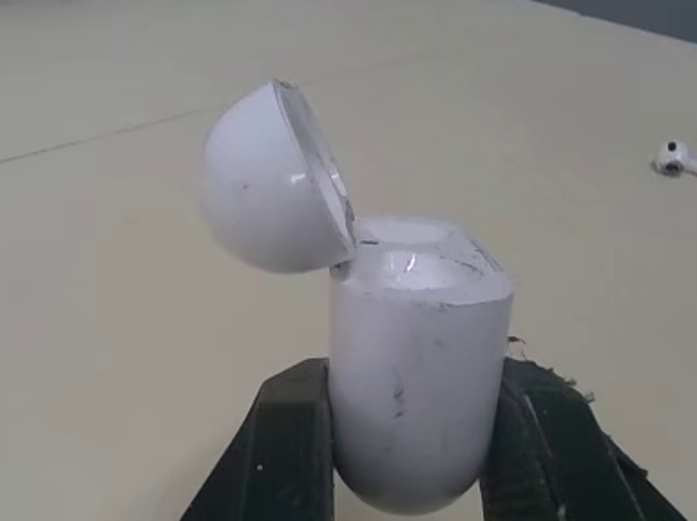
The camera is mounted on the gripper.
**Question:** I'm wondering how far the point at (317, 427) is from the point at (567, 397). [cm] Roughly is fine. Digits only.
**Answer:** 3

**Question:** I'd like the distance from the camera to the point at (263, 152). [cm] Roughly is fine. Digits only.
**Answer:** 8

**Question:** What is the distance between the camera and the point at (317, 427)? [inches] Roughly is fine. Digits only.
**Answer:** 3

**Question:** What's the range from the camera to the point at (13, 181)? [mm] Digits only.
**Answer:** 284

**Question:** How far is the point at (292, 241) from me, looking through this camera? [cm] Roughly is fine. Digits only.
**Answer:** 8

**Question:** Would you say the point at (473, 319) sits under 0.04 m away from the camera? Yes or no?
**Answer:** no

